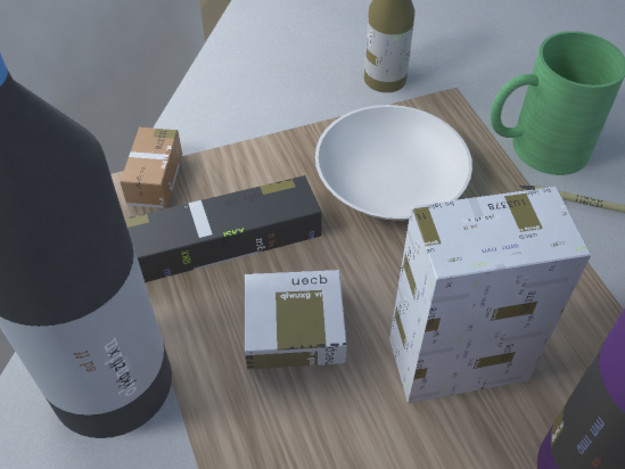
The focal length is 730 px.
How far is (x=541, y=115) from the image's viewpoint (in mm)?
668

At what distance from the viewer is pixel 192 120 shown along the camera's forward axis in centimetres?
75.4

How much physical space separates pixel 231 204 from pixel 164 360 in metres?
0.154

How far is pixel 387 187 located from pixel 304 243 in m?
0.101

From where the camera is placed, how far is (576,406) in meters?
0.446

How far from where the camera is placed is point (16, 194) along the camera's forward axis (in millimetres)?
355

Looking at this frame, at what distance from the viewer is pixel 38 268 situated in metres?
0.383

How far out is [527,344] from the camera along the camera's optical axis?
1.699 feet

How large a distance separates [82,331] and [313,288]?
8.05 inches

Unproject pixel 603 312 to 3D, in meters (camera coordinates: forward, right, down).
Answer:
(0.609, 0.249, 0.067)

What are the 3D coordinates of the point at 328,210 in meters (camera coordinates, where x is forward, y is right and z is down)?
(0.679, 0.015, -0.023)

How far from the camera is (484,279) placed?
437mm

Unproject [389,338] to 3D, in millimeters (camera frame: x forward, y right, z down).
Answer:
(592, 63, 85)

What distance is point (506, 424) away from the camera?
54.7 cm

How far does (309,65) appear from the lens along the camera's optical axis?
80.9 cm

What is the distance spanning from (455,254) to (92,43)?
2.472ft
